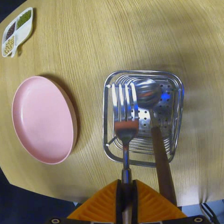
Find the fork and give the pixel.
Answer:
[125, 119]

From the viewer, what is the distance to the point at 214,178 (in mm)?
211

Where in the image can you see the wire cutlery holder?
(176, 108)

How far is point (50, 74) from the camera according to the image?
0.996ft

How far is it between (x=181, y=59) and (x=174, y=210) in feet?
0.724

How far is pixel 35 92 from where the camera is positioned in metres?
0.314

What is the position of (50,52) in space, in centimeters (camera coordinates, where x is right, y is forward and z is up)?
(-13.9, 29.6, 15.3)

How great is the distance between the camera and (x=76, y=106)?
28.7 cm

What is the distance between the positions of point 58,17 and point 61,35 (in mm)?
75

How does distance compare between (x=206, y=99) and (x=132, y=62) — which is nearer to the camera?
(x=206, y=99)

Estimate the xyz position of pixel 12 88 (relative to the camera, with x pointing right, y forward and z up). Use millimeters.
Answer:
(-286, 364, 81)

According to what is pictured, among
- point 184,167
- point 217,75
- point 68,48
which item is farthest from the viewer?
point 68,48

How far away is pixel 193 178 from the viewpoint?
0.231m

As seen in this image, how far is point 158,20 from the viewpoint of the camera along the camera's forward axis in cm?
20.1

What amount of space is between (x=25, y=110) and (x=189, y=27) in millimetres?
396

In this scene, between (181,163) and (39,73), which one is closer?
(181,163)

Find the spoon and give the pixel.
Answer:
[149,105]

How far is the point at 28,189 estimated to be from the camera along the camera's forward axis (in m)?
0.460

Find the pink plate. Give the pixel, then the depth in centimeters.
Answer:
(42,119), 32.1 centimeters

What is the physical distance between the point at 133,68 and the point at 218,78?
136 mm

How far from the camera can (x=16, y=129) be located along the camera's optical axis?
0.333m
